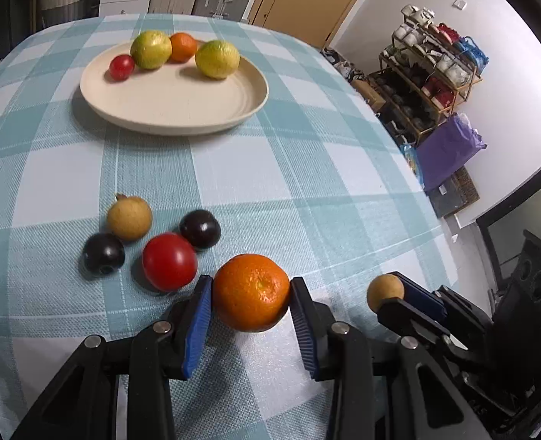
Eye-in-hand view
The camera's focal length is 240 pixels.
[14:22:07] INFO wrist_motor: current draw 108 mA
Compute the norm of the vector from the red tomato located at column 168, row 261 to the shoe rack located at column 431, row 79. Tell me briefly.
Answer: Approximately 1.764 m.
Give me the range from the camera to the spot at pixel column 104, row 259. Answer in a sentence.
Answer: The depth is 0.101 m.
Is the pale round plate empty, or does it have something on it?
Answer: It has a few pieces of round produce on it, with plenty of space left.
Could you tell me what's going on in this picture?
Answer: A black gripper is reaching for an orange fruit on a checked tablecloth, with other small round produce nearby and a plate holding more of it at the back.
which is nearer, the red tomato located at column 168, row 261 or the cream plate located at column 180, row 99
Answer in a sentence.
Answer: The red tomato is the nearer one.
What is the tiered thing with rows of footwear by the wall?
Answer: A shoe rack.
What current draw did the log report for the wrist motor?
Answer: The log reported a current draw of 108 mA.
